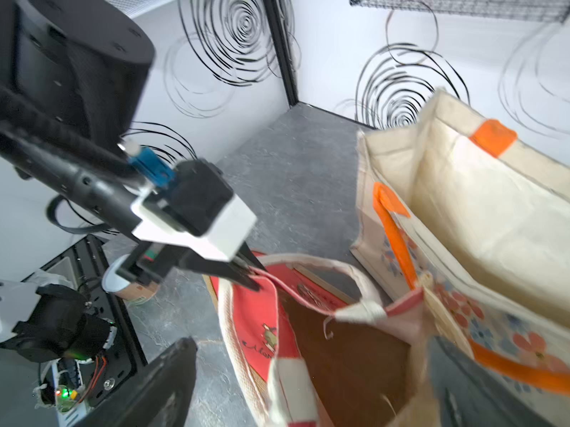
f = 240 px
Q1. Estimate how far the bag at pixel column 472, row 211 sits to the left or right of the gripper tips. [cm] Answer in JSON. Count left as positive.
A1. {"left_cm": -19.9}

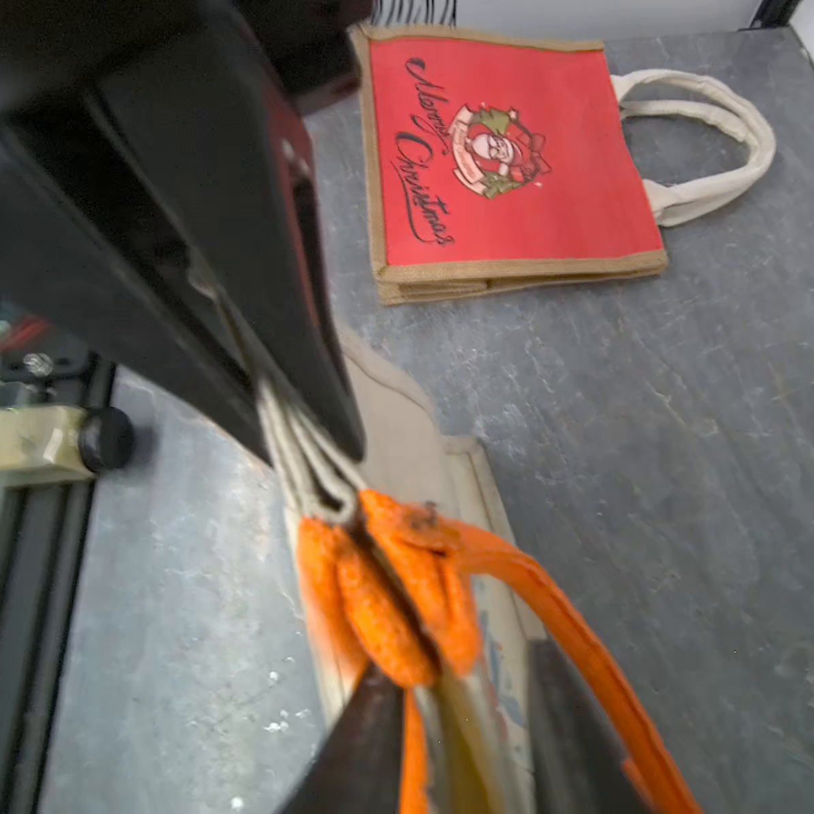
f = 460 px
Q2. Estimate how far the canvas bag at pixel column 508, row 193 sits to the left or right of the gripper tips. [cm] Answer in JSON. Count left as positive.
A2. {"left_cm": -3.3}

